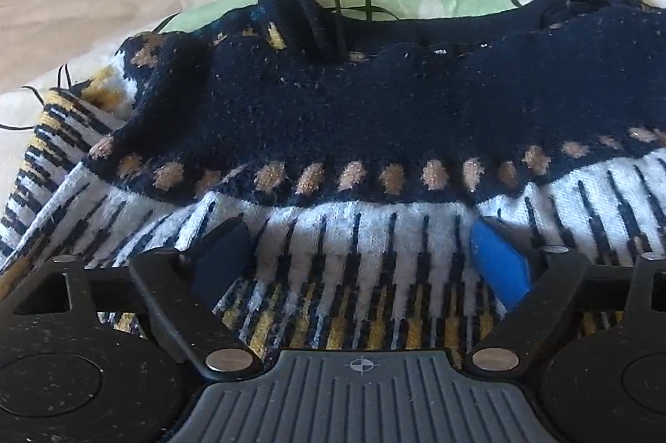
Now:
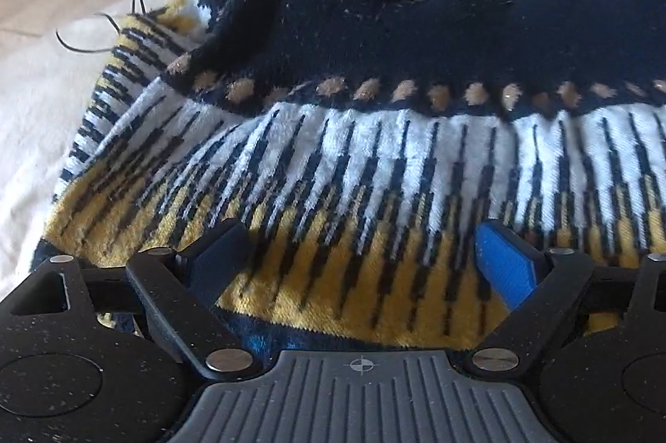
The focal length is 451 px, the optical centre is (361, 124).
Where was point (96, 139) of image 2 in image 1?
[18, 230]
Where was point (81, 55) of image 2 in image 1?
[7, 132]
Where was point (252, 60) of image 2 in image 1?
[180, 140]
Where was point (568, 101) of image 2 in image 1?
[536, 168]
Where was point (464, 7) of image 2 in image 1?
[413, 66]
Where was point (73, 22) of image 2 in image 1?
[1, 95]
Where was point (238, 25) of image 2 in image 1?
[164, 100]
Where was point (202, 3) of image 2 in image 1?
[127, 75]
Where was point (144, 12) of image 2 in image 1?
[69, 85]
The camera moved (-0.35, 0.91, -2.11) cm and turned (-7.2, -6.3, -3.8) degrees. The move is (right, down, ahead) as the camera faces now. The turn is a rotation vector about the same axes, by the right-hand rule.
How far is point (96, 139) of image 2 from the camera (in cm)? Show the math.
Match in image 1: (18, 230)
Lens distortion: too large to triangulate
Depth by eye ≈ 17.3 cm
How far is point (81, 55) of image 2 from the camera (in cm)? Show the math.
Match in image 1: (7, 132)
Lens distortion: too large to triangulate
Depth by eye ≈ 23.1 cm
